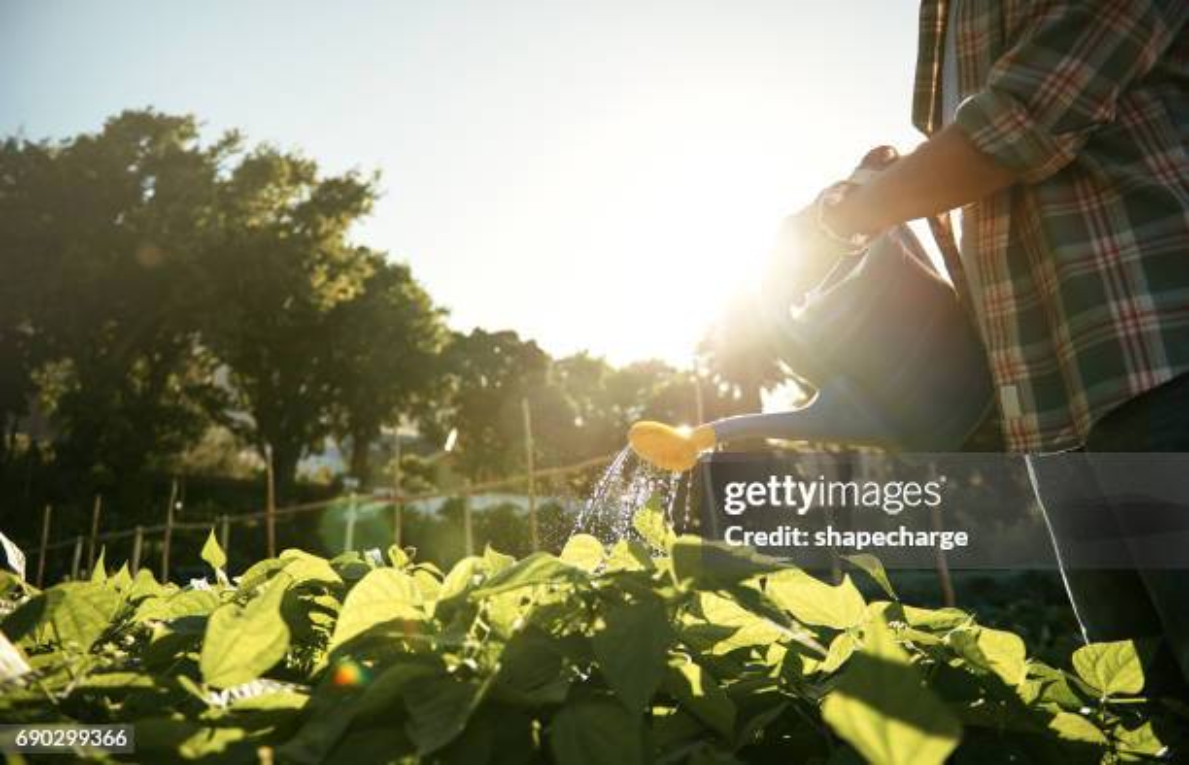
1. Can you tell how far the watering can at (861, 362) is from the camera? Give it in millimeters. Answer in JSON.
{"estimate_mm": 1754}
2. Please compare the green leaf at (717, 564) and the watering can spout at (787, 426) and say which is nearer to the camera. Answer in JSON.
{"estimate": "green leaf"}
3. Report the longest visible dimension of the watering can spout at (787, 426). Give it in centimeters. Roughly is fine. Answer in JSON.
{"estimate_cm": 36}
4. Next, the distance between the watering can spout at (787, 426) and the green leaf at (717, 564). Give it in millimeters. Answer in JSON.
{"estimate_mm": 604}
